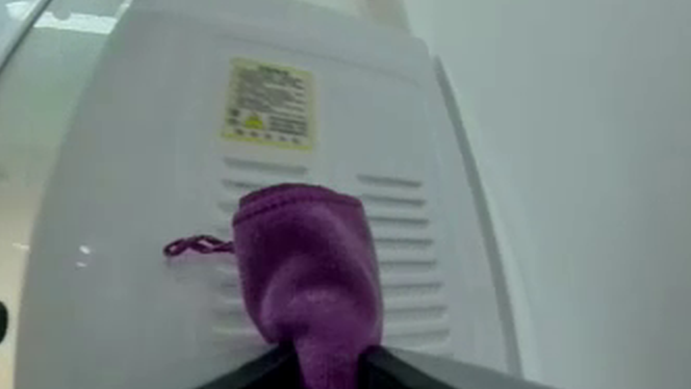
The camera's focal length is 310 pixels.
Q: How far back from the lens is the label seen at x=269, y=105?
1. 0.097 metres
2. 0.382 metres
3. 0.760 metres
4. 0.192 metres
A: 4.
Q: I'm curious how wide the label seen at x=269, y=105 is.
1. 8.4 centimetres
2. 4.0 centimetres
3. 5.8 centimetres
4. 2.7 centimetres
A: 3.
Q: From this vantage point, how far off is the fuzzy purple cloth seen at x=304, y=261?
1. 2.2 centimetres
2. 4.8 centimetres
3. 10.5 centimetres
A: 3.
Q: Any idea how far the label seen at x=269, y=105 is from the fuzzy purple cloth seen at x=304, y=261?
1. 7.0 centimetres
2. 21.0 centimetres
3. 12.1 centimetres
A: 3.
